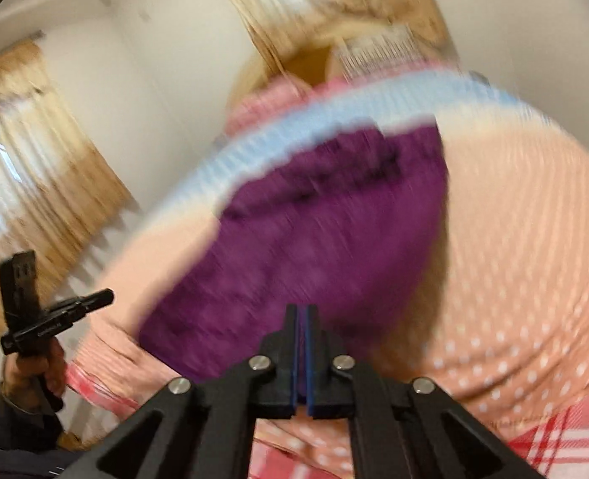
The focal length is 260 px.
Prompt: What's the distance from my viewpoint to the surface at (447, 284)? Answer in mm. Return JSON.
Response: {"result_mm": 207}

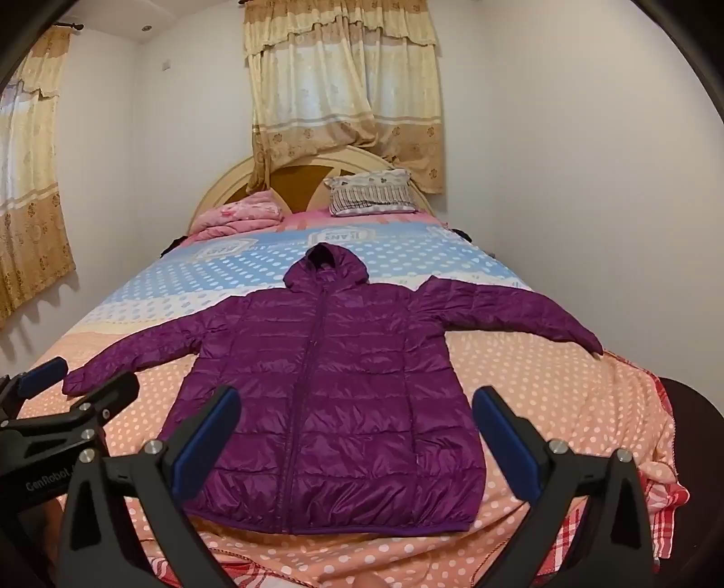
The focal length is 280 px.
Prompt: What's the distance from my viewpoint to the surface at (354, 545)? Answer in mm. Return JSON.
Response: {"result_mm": 203}

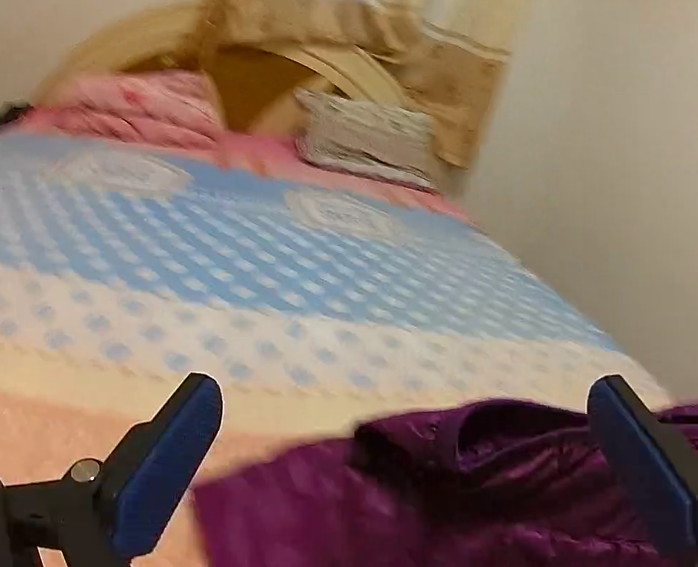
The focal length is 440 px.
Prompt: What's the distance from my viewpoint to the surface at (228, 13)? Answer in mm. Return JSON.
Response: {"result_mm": 1426}

